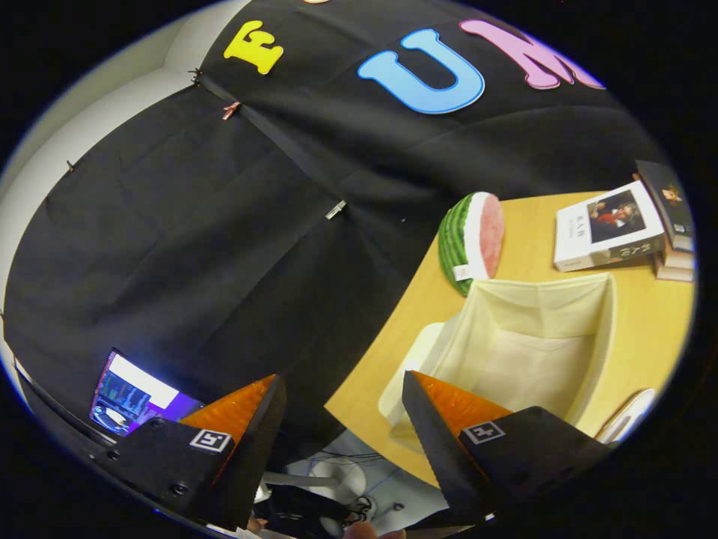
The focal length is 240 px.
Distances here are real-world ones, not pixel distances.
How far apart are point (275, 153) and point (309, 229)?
1.463ft

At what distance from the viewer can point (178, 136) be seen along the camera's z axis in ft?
2.353

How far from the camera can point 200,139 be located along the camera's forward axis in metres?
0.781

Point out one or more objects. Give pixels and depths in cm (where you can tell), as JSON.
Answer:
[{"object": "storage box", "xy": [529, 337], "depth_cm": 30.0}, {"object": "lit screen", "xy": [129, 392]}, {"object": "yellow wooden table", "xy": [642, 314]}, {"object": "watermelon slice", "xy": [471, 242], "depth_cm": 47.0}, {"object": "black cloth wall", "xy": [217, 247], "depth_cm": 82.6}]

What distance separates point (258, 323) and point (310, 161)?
2.634 ft

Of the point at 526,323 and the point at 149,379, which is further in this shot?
the point at 149,379

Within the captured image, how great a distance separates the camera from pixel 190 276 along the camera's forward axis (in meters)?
0.765

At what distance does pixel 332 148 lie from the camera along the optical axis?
876 mm

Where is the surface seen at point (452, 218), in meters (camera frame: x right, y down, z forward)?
(0.224, -0.138, 0.544)

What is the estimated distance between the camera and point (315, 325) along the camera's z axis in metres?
0.989

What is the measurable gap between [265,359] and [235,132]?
1174 millimetres

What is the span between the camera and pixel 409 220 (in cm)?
98.2

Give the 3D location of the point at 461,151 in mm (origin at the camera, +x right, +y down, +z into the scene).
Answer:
(320, -415, 625)

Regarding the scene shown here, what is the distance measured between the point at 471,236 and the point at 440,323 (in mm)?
223

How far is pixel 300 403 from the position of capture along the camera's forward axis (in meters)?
0.942

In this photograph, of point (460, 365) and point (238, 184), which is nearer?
point (460, 365)

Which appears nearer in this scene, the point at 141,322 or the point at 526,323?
the point at 526,323

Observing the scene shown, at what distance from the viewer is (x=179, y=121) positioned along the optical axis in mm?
702
